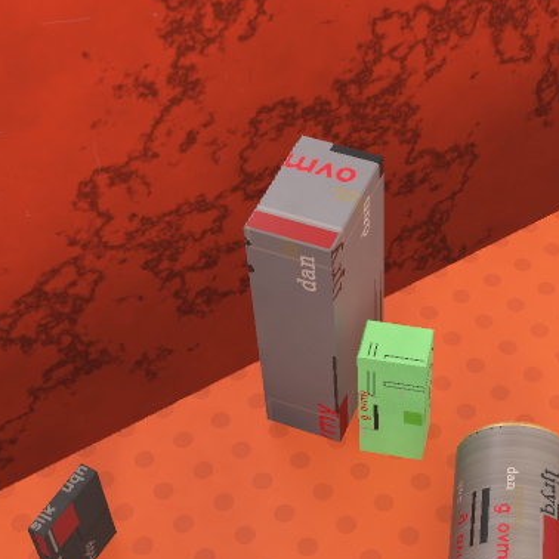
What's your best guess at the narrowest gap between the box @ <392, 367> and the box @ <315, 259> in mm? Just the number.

7

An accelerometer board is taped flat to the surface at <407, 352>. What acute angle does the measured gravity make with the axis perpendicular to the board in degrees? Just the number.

0

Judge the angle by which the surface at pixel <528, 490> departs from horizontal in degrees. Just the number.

9

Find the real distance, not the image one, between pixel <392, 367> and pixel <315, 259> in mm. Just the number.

67

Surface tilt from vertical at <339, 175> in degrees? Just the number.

90

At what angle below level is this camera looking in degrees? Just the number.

49

